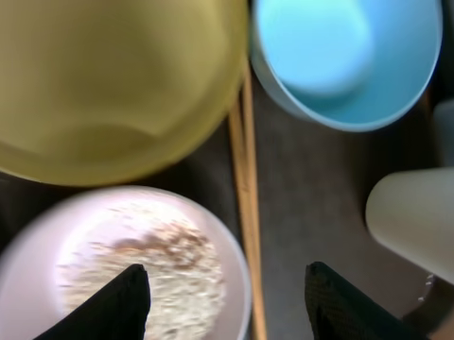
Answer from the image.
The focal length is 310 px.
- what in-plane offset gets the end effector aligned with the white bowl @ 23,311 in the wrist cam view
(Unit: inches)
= 4.3 left, then 2.7 down
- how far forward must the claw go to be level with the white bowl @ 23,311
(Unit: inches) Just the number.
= 1.7
